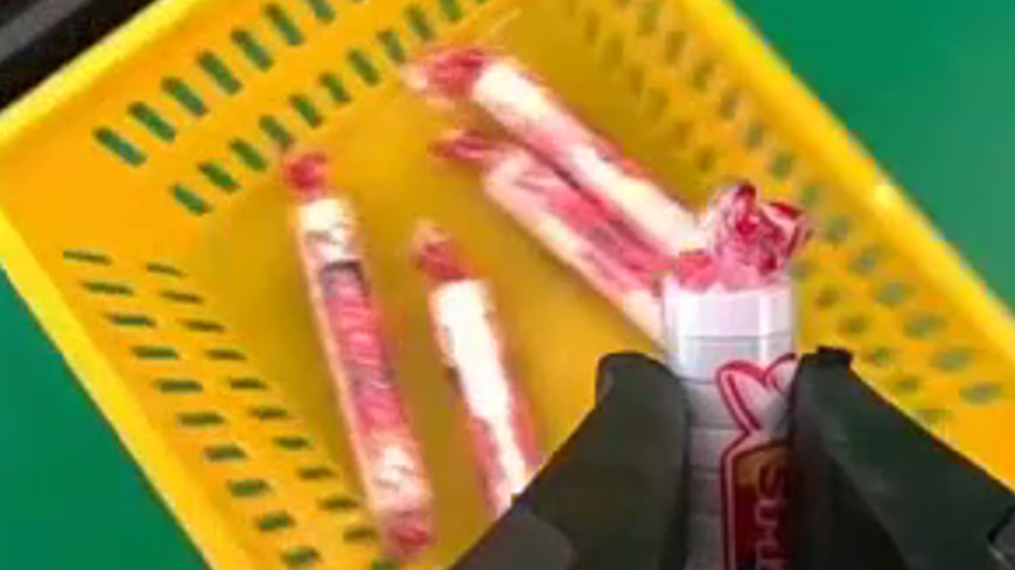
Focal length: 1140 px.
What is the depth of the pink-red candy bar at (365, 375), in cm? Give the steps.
True size ≈ 7.9 cm
Opposite edges: (303, 154), (416, 555)
Size in the image = √((416 − 303)² + (555 − 154)²) = 417 px
Depth = focal length × true size / size in the image = 1140 × 7.9 / 417 = 21.6 cm
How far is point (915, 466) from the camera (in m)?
0.08
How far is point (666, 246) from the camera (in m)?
0.21
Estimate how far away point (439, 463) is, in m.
0.22
